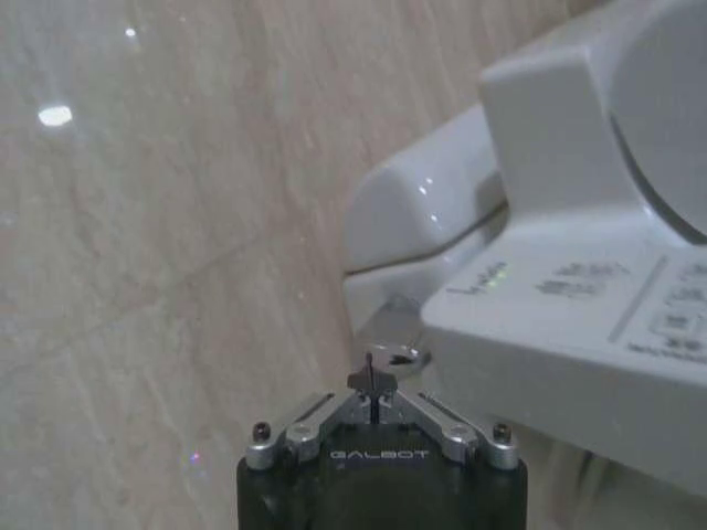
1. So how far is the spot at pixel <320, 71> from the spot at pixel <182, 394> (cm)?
27.8 cm
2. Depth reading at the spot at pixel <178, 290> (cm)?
27.9 cm
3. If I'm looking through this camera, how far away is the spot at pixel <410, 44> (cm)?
45.9 cm
